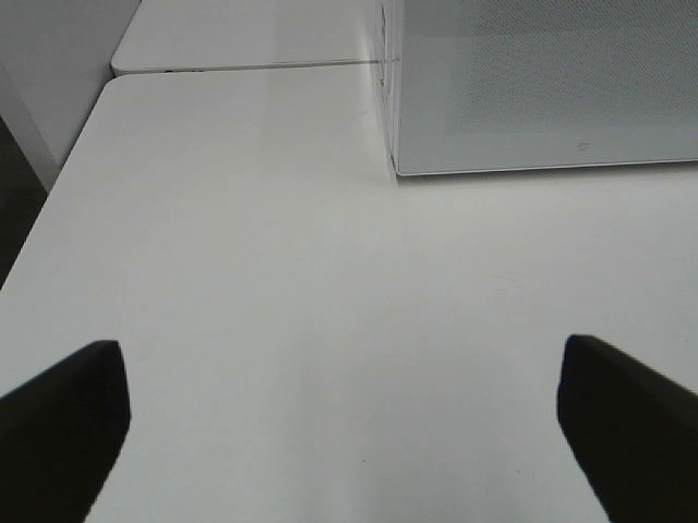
(1) Can you tell how far the spot at column 63, row 373 is from the camera in millimeters?
Solution: 99
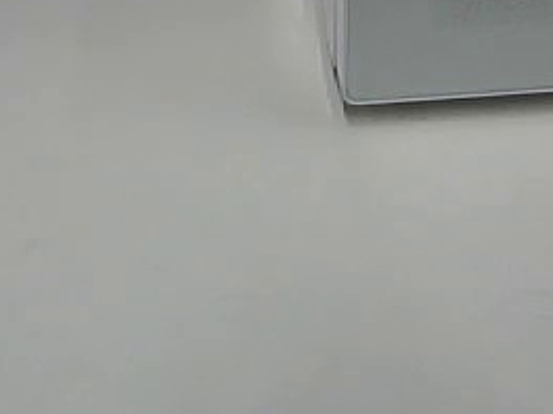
(2) Can you tell how far the spot at column 298, row 172 is from the camera in millimeters?
Solution: 504
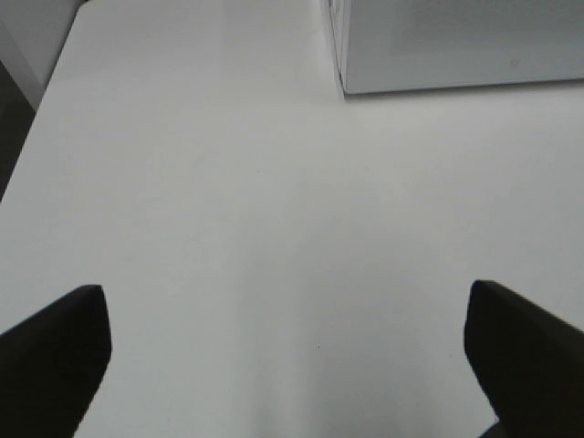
(3) Can you tell how far the spot at column 26, row 54 is from the camera in millimeters?
Solution: 528
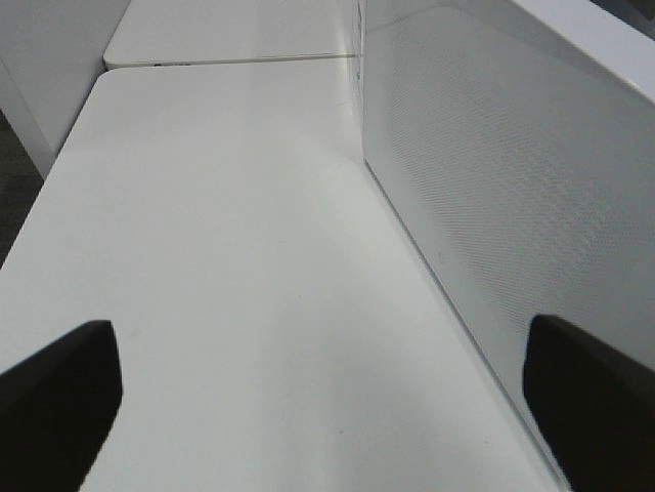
(4) Can you tell how far the spot at column 326, row 390 is from the camera in millimeters?
Solution: 377
